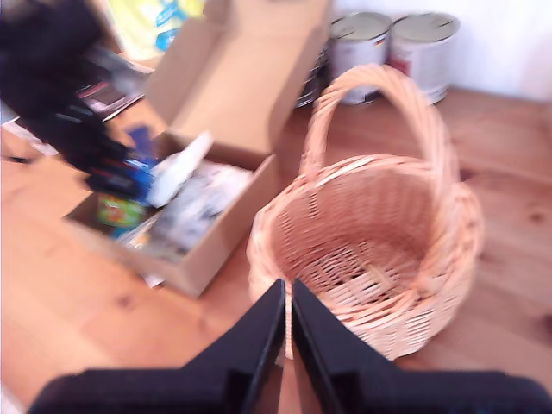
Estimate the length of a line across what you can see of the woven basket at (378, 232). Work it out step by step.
Physical size ≈ 17.8 cm
Edges: (300, 172), (473, 262)
Apparent size = √((473 - 300)² + (262 - 172)²) = 195 px
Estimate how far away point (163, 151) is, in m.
0.626
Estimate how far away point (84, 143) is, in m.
0.387
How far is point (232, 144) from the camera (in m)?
0.561
